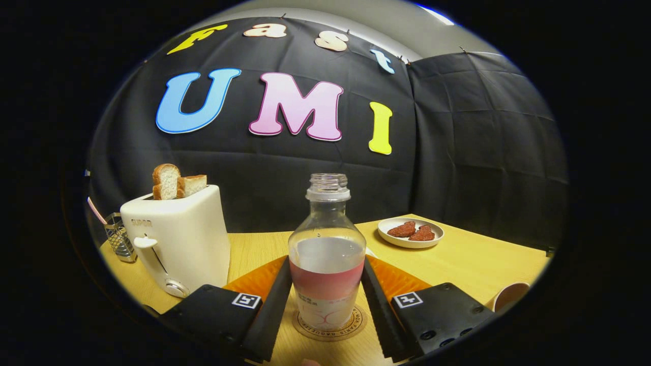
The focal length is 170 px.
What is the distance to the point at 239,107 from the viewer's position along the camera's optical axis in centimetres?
40.2

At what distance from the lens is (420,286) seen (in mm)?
76

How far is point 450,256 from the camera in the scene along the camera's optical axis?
289 mm

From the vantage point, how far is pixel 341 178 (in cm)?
11.1

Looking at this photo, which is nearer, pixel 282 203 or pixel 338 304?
pixel 338 304

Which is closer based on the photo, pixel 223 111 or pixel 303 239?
pixel 303 239

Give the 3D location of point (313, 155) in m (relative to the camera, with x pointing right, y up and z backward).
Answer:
(-0.061, 0.138, -0.567)

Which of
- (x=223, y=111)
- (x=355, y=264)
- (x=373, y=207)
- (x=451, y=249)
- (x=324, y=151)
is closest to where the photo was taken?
(x=355, y=264)

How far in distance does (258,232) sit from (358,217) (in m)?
0.431

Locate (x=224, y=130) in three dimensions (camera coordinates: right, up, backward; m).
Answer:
(-0.318, 0.201, -0.393)

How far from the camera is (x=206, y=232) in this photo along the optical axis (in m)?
0.151

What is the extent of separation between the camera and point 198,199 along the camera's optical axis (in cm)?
14.8

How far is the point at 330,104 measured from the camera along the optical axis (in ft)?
1.887

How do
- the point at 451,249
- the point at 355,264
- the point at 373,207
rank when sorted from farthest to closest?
1. the point at 373,207
2. the point at 451,249
3. the point at 355,264

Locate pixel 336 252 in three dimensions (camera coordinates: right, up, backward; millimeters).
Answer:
(4, -47, -100)

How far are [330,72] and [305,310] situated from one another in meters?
0.842

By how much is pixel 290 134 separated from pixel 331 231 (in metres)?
0.489

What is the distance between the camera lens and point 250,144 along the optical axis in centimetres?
44.7

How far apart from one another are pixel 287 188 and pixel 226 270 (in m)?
0.373

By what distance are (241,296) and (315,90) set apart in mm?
688

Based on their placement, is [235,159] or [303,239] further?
[235,159]

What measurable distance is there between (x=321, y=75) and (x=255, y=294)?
0.768 metres

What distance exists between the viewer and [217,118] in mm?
372
